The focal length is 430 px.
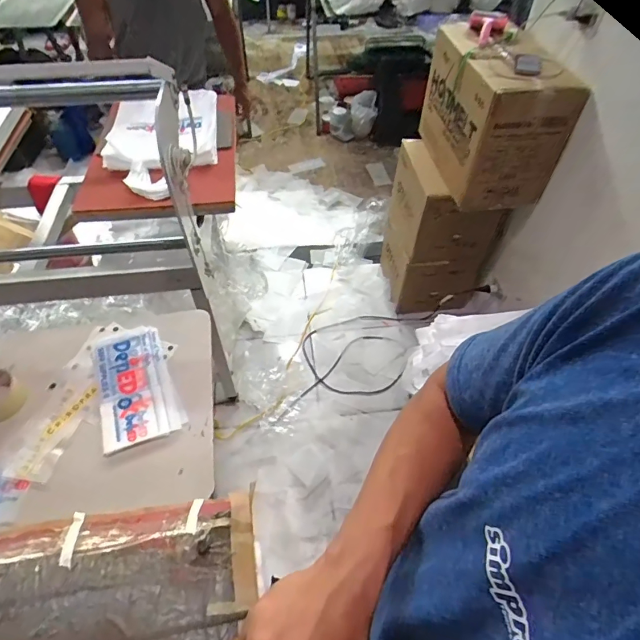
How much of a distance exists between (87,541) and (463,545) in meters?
0.425

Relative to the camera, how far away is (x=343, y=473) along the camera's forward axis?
56.08 inches

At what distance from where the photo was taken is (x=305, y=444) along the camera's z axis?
4.858 ft

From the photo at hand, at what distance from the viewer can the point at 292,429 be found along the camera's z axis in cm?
153.5

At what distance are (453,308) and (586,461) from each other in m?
1.627

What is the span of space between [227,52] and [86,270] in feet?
4.122

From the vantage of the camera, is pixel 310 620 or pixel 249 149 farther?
pixel 249 149

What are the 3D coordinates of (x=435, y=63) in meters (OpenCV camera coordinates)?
(0.360, -0.801, 1.338)

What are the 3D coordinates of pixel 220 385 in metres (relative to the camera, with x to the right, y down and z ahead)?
(-0.358, 0.237, 1.543)

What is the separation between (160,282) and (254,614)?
0.872 metres

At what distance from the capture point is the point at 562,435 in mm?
258

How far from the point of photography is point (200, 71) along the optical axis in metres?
1.854

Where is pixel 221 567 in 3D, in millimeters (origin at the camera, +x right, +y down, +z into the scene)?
(-111, 277, 479)

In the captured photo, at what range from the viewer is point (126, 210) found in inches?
47.28

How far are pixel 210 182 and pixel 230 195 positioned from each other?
0.065m

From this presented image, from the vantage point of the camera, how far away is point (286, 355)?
67.47 inches

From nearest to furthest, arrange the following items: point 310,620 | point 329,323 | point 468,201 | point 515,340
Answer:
point 310,620 < point 515,340 < point 468,201 < point 329,323

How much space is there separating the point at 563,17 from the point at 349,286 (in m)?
1.165

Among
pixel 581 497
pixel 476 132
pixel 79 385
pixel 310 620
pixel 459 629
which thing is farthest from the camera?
pixel 476 132

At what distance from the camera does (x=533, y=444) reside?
0.275 m

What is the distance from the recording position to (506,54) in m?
1.169

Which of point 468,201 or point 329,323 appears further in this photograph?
point 329,323
